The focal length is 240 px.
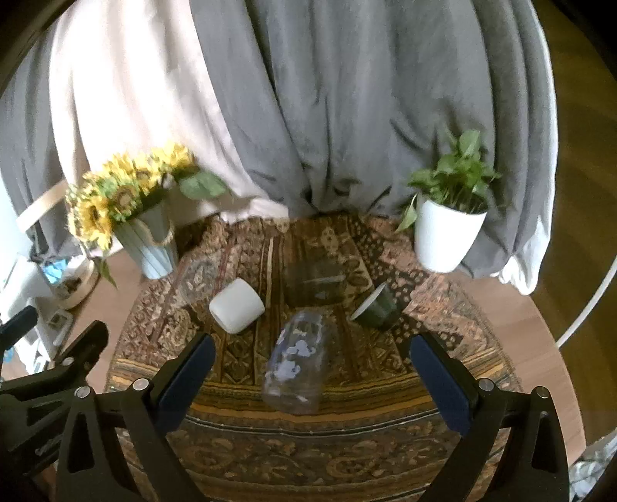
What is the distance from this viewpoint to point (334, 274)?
36.1 centimetres

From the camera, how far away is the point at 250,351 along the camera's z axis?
0.325 m

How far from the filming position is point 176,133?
37.4 centimetres

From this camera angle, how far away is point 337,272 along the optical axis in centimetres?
36.3

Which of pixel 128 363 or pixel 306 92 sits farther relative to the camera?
pixel 306 92

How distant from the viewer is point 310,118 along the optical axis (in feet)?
1.242

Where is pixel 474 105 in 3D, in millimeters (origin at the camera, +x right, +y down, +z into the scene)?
(279, -273, 266)

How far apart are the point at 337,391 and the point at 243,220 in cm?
46.2

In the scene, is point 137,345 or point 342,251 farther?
point 342,251

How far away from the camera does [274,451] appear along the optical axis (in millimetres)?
214

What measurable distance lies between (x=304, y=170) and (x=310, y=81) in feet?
0.611

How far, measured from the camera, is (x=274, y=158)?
0.429 meters

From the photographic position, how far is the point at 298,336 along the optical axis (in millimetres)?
270

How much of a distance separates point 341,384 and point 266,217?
415mm

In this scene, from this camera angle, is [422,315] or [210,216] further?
[210,216]

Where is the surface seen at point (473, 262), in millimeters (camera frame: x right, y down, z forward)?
(341, -4, 415)

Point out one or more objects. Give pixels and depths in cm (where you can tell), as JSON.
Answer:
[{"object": "white cup", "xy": [236, 305], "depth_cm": 32.6}, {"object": "patterned cloth", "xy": [347, 444], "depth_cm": 21.9}, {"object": "dark clear tumbler", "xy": [318, 280]}, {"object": "green plant", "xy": [457, 174], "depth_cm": 30.2}]

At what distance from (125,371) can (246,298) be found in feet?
0.851
